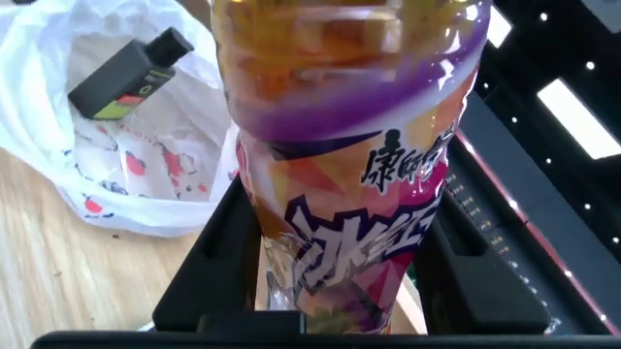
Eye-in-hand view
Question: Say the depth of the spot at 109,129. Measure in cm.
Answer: 34.0cm.

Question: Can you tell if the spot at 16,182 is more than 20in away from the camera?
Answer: No.

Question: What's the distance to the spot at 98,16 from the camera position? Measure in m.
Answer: 0.327m.

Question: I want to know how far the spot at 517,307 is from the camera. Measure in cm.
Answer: 6.8cm.

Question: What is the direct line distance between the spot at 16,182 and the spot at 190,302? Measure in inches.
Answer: 9.3in.

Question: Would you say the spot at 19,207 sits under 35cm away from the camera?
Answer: Yes.

